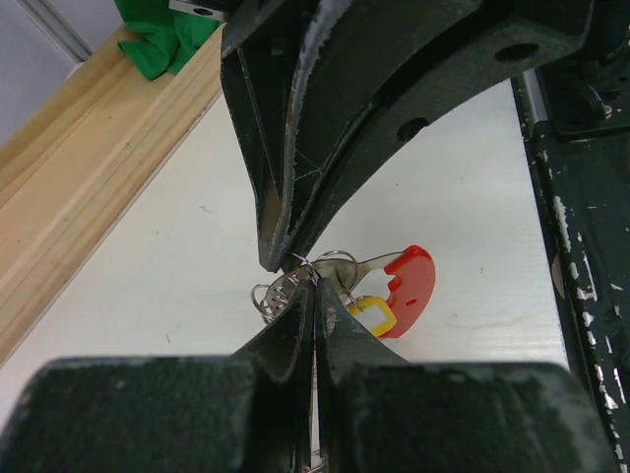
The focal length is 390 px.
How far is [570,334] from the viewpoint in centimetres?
24.2

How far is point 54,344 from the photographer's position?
1.233ft

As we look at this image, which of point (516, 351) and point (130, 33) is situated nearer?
point (516, 351)

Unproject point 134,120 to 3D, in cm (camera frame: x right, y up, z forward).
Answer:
(-25.8, 15.9, 52.7)

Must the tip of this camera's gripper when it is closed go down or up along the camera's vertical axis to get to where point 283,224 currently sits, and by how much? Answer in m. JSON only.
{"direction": "up", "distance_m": 0.023}

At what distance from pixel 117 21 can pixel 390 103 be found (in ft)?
2.620

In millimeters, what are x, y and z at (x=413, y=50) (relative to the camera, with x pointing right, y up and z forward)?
(17, 34, 70)

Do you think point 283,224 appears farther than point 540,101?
No

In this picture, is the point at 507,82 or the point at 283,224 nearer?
the point at 283,224

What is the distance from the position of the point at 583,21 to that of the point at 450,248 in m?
0.239

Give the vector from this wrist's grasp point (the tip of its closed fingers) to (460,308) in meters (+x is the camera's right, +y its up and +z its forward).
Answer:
(0.101, -0.033, 0.122)

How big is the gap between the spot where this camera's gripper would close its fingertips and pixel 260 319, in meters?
0.181

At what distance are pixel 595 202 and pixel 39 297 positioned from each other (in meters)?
0.509

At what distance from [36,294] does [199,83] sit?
295 millimetres

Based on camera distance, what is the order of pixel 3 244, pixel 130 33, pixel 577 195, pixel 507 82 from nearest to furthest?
pixel 577 195, pixel 507 82, pixel 3 244, pixel 130 33

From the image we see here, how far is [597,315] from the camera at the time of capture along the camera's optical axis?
9.48 inches

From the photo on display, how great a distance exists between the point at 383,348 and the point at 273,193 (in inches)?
2.81

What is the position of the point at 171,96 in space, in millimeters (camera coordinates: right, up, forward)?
(-174, 162, 444)

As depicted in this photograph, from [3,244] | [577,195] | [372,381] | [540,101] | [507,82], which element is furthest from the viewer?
[3,244]

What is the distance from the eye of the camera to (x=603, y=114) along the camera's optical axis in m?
0.300

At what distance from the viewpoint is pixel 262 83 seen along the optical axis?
117mm

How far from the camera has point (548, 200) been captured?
291 mm

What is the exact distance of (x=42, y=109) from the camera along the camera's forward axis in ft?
1.756

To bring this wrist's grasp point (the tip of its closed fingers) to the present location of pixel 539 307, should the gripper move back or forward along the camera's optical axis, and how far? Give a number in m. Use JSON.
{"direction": "forward", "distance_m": 0.106}

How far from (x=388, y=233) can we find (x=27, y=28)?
0.747m

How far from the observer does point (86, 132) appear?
0.552 metres

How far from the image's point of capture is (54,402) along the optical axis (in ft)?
0.103
